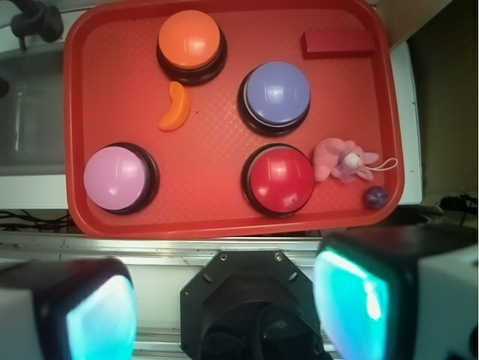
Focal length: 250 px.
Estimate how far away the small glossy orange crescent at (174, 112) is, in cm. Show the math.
Actual span ≈ 5.5 cm
Opposite edges: (170, 130), (182, 85)
Span in the image = sqrt((182 - 170)^2 + (130 - 85)^2) = 47 px
Distance = focal length * actual span / span in the image = 250 * 5.5 / 47 = 29.3 cm
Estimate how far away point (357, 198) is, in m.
0.307
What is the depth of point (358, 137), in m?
0.312
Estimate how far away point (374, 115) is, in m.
0.313
